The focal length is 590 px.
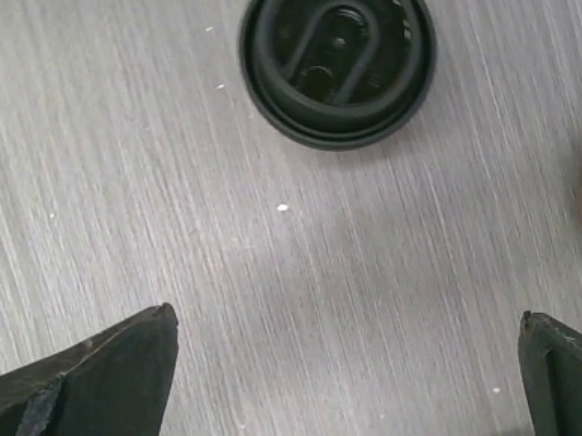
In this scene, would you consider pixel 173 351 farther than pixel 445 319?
No

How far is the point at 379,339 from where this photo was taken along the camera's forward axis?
0.353 metres

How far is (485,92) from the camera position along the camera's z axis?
0.356 meters

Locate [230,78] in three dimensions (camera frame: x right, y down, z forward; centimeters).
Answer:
(-3.5, -8.2, 36.3)

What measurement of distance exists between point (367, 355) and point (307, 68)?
0.181 metres

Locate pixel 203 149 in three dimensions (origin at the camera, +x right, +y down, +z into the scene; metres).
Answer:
(-0.051, -0.040, 0.362)

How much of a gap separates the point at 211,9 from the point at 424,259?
197mm

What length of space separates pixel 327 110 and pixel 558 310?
0.208 metres

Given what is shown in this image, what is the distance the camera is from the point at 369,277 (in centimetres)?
35.5

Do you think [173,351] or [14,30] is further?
[14,30]

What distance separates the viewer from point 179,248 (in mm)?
360

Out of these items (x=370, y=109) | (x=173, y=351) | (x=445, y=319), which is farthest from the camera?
(x=445, y=319)

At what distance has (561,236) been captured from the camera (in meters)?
0.351

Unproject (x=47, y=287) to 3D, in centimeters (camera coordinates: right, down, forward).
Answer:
(-14.3, 4.2, 36.2)

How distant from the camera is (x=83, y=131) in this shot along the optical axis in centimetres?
36.5

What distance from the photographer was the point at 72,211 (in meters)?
0.364

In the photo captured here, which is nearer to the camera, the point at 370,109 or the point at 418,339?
the point at 370,109

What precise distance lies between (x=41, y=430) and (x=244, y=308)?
0.270 m

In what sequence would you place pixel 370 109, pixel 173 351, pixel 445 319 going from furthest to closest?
pixel 445 319
pixel 370 109
pixel 173 351

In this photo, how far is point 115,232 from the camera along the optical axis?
0.362 metres

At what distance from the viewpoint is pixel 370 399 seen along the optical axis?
0.352 meters

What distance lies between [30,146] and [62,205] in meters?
0.039

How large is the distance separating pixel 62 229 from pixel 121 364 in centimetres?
26.8
